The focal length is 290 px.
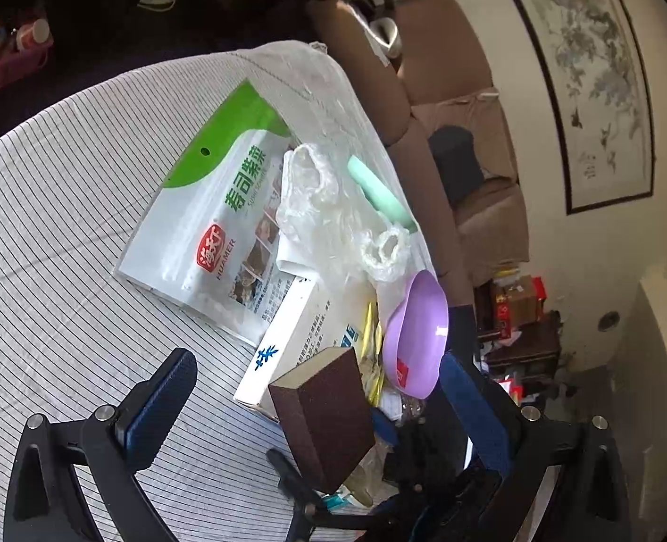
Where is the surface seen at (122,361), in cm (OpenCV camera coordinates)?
(-10.4, 4.6, 11.3)

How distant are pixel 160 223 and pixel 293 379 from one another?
119 millimetres

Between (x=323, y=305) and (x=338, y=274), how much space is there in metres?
0.032

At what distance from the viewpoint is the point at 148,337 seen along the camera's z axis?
0.423ft

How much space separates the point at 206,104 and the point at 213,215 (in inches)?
3.80

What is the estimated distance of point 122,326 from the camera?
4.62 inches

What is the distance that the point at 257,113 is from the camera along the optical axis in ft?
0.732

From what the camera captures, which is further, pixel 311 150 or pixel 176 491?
pixel 311 150

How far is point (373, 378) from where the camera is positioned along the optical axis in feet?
0.864

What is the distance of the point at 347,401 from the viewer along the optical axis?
0.188 metres

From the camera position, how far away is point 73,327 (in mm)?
94

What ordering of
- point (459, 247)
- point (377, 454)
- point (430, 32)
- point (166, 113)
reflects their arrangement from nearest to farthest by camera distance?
point (166, 113) → point (377, 454) → point (430, 32) → point (459, 247)

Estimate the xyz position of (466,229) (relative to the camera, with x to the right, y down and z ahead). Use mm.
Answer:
(779, -243, 1579)

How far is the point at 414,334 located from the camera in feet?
0.993

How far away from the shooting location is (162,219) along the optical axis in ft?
0.470

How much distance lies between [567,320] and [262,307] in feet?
10.717

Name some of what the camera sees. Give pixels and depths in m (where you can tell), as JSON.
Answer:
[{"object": "sponge", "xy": [325, 425], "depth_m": 0.165}, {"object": "crumpled clear plastic bag", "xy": [329, 211]}, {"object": "white box", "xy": [301, 336], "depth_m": 0.199}, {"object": "green-and-white seaweed bag", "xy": [216, 227], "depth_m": 0.167}, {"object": "brown sofa", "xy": [460, 104], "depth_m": 1.162}]

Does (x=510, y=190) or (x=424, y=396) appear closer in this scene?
(x=424, y=396)
